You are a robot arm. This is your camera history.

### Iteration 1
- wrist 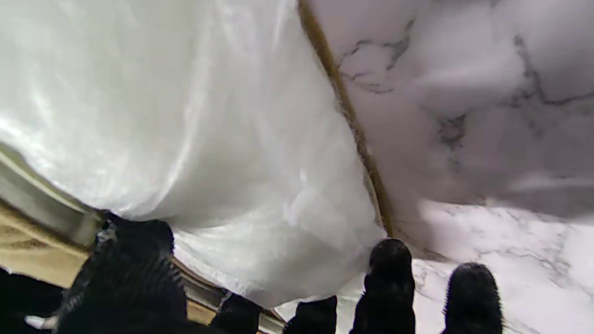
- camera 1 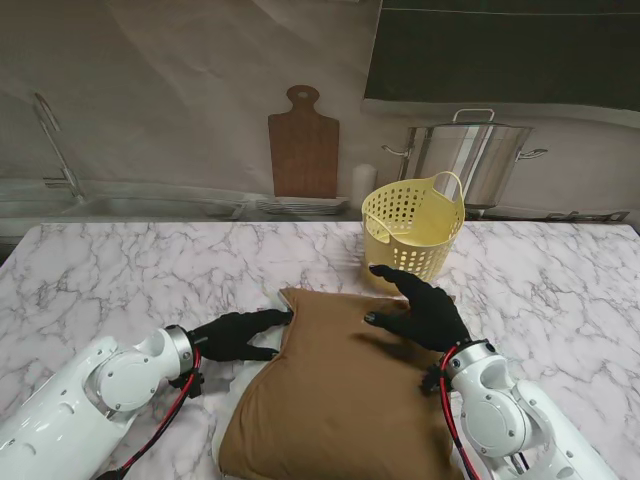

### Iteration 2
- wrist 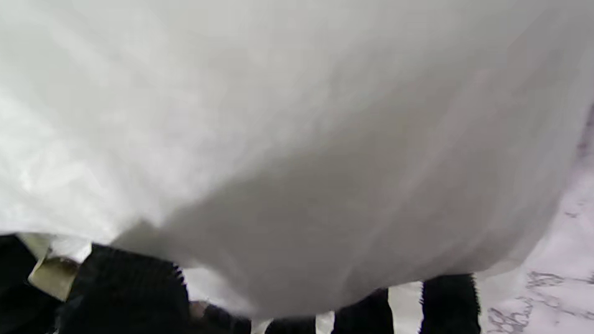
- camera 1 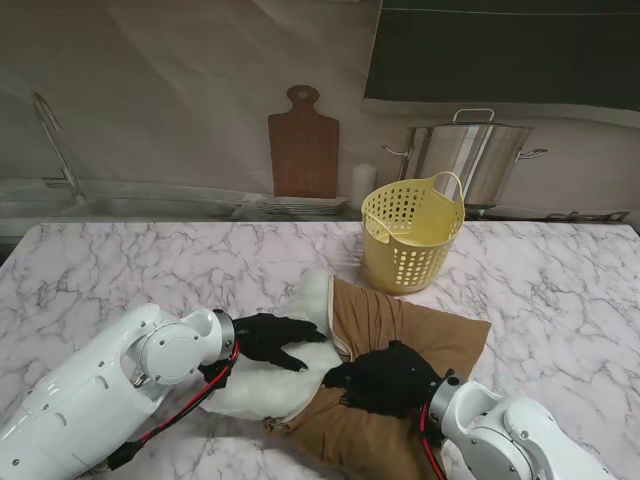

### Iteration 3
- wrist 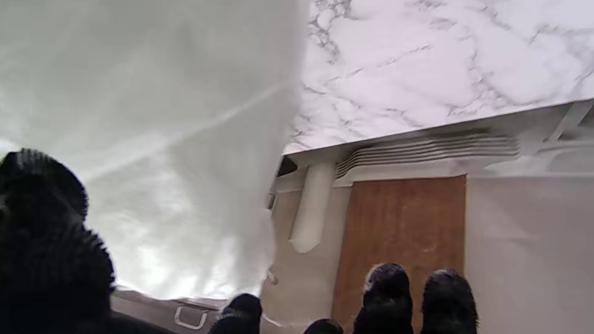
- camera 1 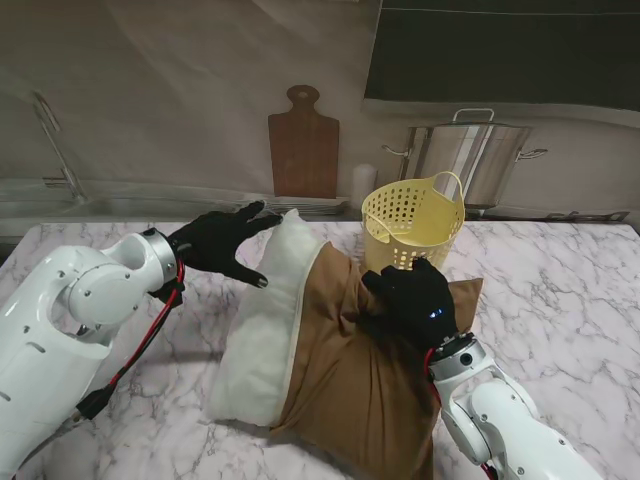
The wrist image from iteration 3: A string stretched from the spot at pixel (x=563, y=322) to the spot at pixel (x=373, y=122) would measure 11.8 in.
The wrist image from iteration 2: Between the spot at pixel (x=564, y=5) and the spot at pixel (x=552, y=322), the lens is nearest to the spot at pixel (x=564, y=5).
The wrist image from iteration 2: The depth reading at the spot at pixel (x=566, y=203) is 6.1 in.
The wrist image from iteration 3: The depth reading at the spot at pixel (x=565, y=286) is 13.7 in.
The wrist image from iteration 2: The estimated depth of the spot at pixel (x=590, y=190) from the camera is 5.8 in.
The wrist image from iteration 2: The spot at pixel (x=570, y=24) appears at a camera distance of 3.4 in.
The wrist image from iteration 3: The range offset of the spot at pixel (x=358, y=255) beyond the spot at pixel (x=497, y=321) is 4.3 in.
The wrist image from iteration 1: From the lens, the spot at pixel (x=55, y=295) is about 11.1 in away.
